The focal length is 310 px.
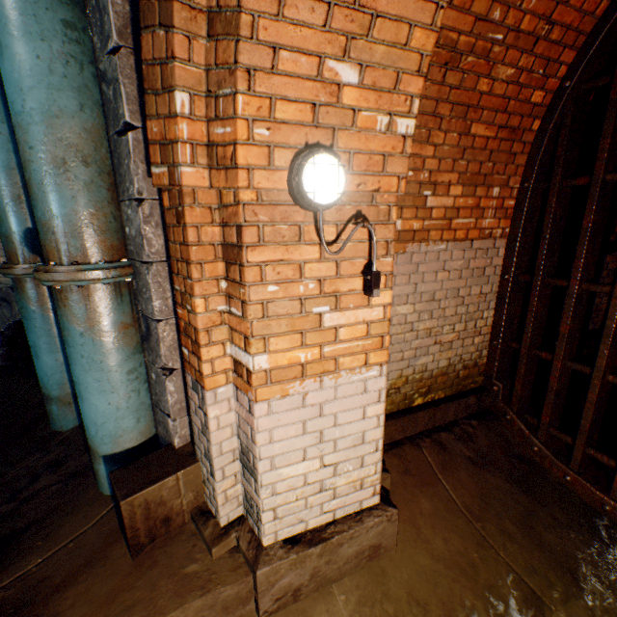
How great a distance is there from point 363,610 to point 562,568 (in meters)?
1.49

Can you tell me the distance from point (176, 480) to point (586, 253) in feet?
11.9

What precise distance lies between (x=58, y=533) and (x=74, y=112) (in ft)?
9.44

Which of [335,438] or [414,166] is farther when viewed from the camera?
[414,166]

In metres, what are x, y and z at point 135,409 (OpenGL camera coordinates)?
(-1.33, -0.78, -2.38)

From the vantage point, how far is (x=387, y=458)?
9.24ft

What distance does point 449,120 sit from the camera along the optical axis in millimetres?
2355

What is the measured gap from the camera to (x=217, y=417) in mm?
1873

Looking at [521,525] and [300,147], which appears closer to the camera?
[300,147]

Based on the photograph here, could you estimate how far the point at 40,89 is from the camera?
1729 mm

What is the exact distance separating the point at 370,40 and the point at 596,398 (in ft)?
10.4

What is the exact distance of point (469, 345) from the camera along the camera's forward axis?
328 cm

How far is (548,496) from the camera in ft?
8.96

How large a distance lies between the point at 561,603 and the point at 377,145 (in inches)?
121

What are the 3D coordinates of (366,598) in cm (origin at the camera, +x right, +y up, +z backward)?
(38, -189, -201)

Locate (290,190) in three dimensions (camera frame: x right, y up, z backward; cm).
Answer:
(-8, 54, -140)

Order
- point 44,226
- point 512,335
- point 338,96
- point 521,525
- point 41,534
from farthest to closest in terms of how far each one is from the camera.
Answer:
point 512,335 → point 521,525 → point 41,534 → point 44,226 → point 338,96

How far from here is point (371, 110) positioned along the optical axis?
4.69ft

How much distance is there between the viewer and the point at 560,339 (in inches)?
109

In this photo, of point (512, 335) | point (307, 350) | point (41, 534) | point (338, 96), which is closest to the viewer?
point (338, 96)

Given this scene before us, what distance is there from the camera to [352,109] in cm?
140

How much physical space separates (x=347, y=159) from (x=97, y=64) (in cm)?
171

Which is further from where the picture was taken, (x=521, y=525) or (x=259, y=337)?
(x=521, y=525)
